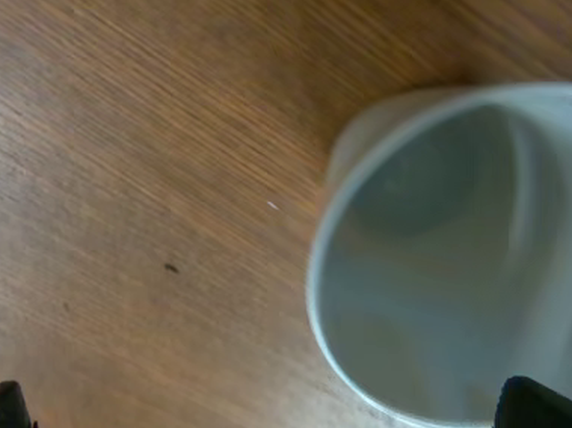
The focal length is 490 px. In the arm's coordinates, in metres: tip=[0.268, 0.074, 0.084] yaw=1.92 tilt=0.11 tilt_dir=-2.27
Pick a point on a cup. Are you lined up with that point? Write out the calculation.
Cup: pixel (516, 240)
Where the gripper would land: (281, 234)
Offset right in the image ≈ 0.081 m
Offset up in the image ≈ 0.004 m
Image right, in the arm's axes = (cos(yaw), sin(yaw)) = (cos(1.92), sin(1.92)) = (-0.342, 0.940)
Image up, in the arm's axes = (-sin(yaw), cos(yaw)) = (-0.940, -0.342)
Move = offset right × image right + offset up × image up = 0.081 × (-0.342, 0.940) + 0.004 × (-0.940, -0.342) = (-0.031, 0.075) m
Target = tip + move = (0.268, 0.074) + (-0.031, 0.075) = (0.237, 0.149) m
Length of the move = √((-0.031)² + 0.075²) = 0.081 m
Lined up (within 0.02 m)? 0.081 ≥ 0.02, so no
